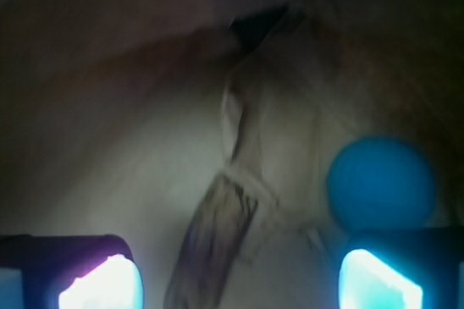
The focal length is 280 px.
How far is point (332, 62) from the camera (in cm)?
12.2
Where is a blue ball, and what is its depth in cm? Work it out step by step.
Location: (380, 179)
Edge pixels: (327, 186), (433, 180)
Size in the image = sqrt((433 - 327)^2 + (186 - 180)^2) = 106 px
Actual size ≈ 3.9 cm
Depth = focal length * actual size / size in the image = 280 * 3.9 / 106 = 10.3 cm
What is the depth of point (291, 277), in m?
0.124
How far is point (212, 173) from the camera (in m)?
0.130
